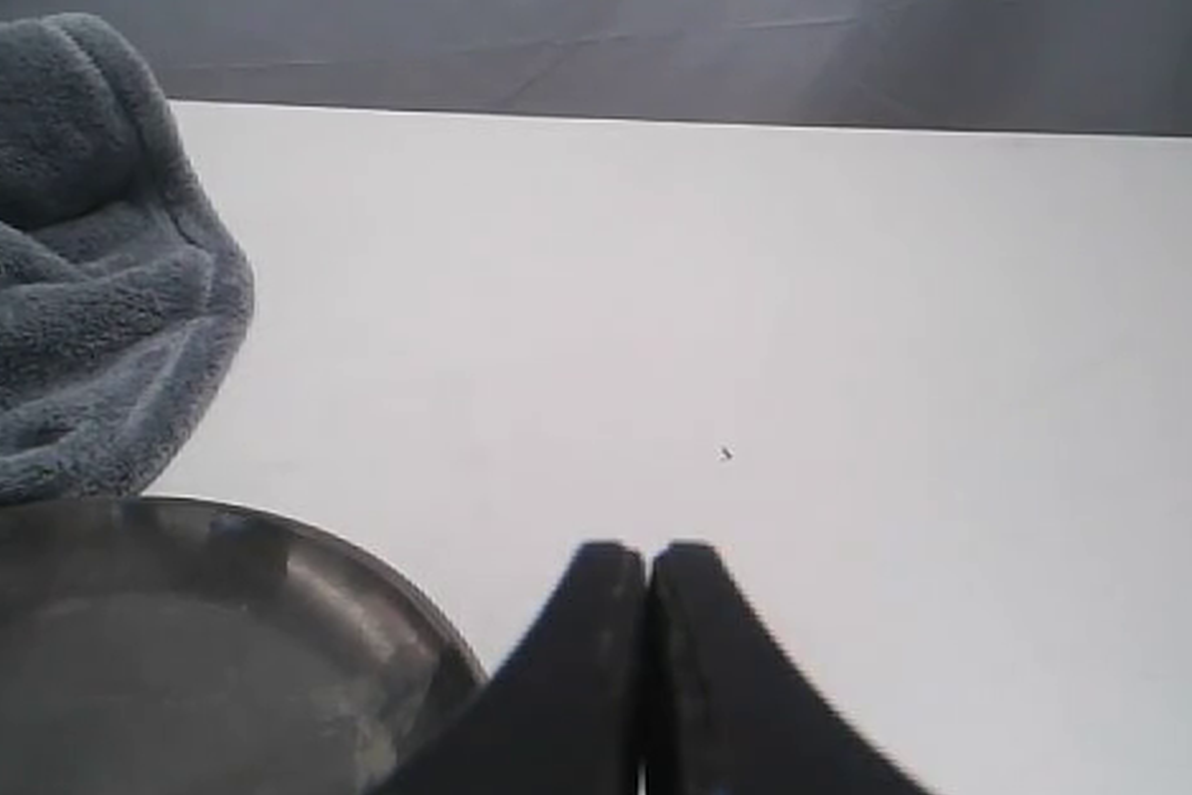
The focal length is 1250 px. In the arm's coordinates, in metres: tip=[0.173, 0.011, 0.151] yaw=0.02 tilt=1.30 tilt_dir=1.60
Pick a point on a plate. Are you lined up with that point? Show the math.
Plate: pixel (72, 730)
Where the gripper would land if lowered straight down: below the image
Error right in the image ≈ -0.138 m
Error up in the image ≈ 0.120 m
Image right, in the arm's axes = (cos(yaw), sin(yaw)) = (cos(0.02), sin(0.02)) = (1.000, 0.020)
Image up, in the arm's axes = (-sin(yaw), cos(yaw)) = (-0.020, 1.000)
Move = error right · image right + error up · image up = -0.138 · (1.000, 0.020) + 0.120 · (-0.020, 1.000) = (-0.140, 0.117) m
New position = tip + move = (0.173, 0.011) + (-0.140, 0.117) = (0.033, 0.128) m
Length of the move = √((-0.140)² + 0.117²) = 0.182 m
Lined up (within 0.02 m)? 0.182 ≥ 0.02, so no
